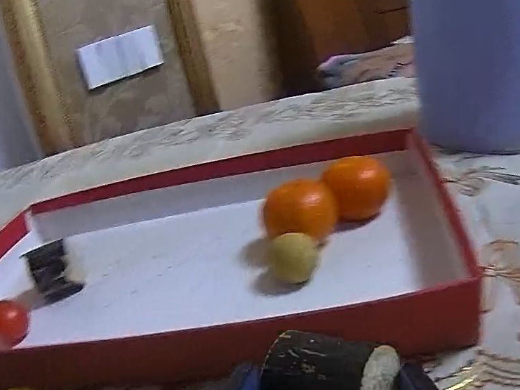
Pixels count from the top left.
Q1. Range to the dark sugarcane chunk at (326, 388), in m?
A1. 0.124 m

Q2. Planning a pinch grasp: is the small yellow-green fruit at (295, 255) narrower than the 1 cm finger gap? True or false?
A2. False

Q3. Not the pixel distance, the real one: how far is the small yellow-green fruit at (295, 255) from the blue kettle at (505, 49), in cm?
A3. 23.2 cm

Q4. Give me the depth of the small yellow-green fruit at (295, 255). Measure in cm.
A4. 26.5 cm

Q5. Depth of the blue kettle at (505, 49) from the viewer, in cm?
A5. 35.7 cm

